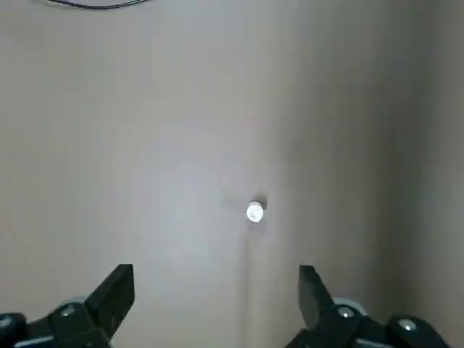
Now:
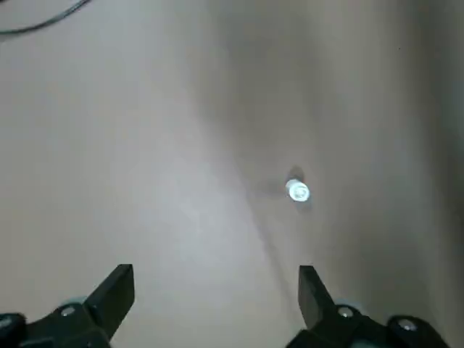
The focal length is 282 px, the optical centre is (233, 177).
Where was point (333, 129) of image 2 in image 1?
[304, 172]
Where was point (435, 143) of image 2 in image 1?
[389, 217]
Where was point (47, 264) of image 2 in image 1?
[31, 194]
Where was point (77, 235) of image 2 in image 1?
[64, 181]
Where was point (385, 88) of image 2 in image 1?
[360, 154]
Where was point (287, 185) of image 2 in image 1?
[248, 205]
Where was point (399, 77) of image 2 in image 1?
[375, 149]
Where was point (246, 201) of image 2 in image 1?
[209, 205]
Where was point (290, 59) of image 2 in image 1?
[287, 102]
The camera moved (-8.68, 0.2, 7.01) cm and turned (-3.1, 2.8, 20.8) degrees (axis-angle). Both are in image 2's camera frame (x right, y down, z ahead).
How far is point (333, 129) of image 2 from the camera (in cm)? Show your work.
Same point in image 1: (304, 172)
Lens distortion: small
Without the rotation = (304, 172) rotated by (3.1, -2.8, -20.8) degrees = (281, 135)
Shift in x = 281 − 333 = -52 px
Pixels from centre = 281 − 233 = 48 px
Depth = (focal length × move right − pixels from centre × move ahead) / shift = (282 × (-8.68) − 48 × 7.01) / (-52) = (-2447.76 − 336.48) / (-52) = -2784.24 / (-52) = 53.5 cm
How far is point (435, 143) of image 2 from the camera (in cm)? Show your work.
Same point in image 1: (389, 217)
Lens distortion: small
Without the rotation = (389, 217) rotated by (3.1, -2.8, -20.8) degrees = (373, 147)
Shift in x = 373 − 435 = -62 px
Pixels from centre = 373 − 233 = 140 px
Depth = (focal length × move right − pixels from centre × move ahead) / shift = (282 × (-8.68) − 140 × 7.01) / (-62) = (-2447.76 − 981.4) / (-62) = -3429.16 / (-62) = 55.3 cm
